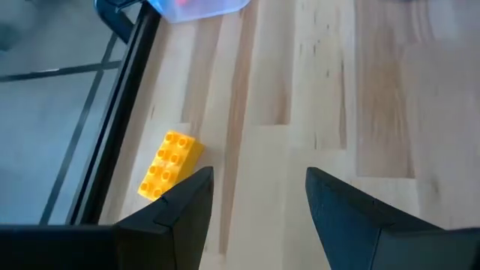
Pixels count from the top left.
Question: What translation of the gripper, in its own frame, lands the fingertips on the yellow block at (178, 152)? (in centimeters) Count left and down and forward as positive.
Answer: +6.6, +3.1, +10.2

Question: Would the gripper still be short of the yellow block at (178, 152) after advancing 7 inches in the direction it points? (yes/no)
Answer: No

